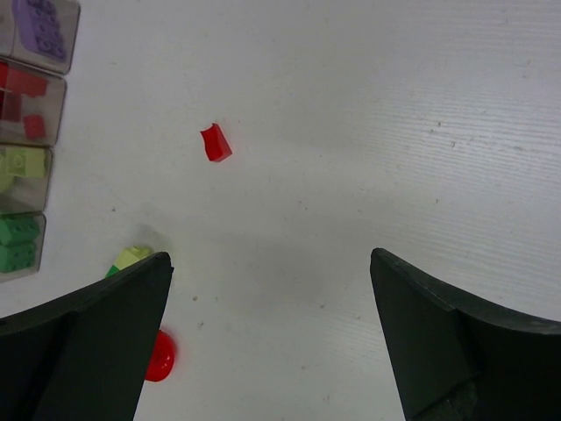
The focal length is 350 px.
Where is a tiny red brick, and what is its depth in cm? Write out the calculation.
Pixel: (215, 143)
Opposite edges: (204, 148), (226, 137)
Size in the image = sqrt((226 - 204)**2 + (148 - 137)**2) = 25 px
Actual size ~ 2.1 cm
Depth = focal length * actual size / size in the image = 350 * 2.1 / 25 = 29.4 cm
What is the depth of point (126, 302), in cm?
10.8
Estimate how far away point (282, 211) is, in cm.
30.8
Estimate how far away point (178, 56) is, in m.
0.325
